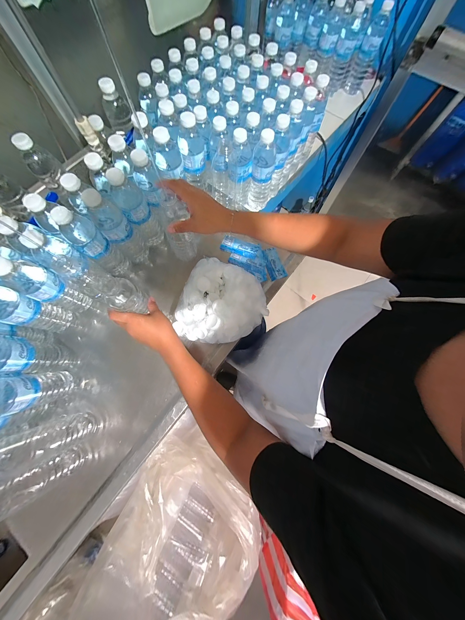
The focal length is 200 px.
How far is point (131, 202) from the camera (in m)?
0.447
